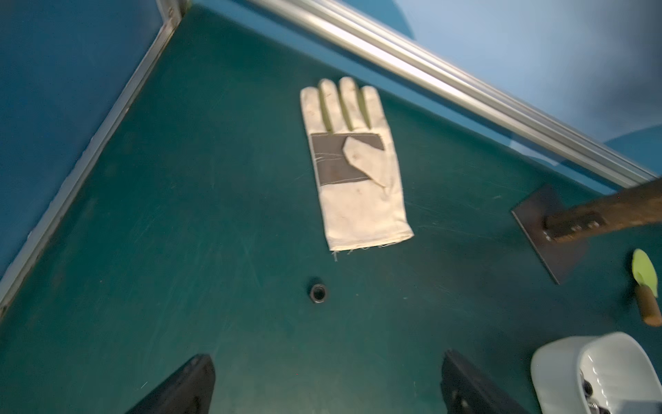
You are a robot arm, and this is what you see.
Left or right: which way must the jaws travel to line up with the glove?
=> right
From the fingertips, how far forward (along the gripper axis) is the glove? Answer in m. Leave out the unit.
=> 0.279
by how far is the glove above or below the gripper axis in the wrist cam image
Answer in m.
=> up: 0.022
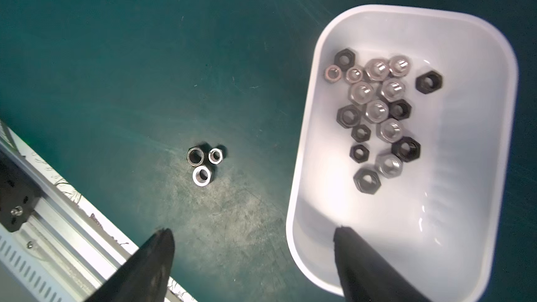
Left or right: which way must the jaws travel to line up with the grey hex nut located at column 366, row 178?
=> right
From the fingertips, how far forward (along the gripper axis) is the grey hex nut located at column 366, row 178? Answer in m. Leave out the unit.
=> 0.133
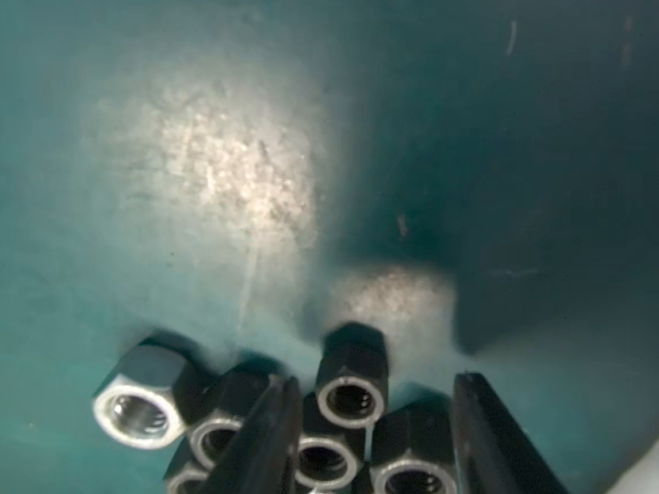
Left or right: which way must the jaws travel to line up with the dark nut located at column 412, row 468?
=> right
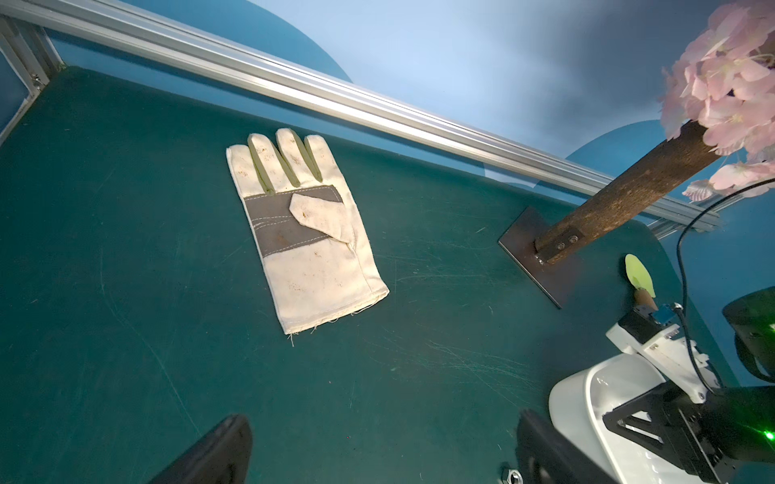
Left or right: which way must the jaws travel to line up with the glove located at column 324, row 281?
=> left
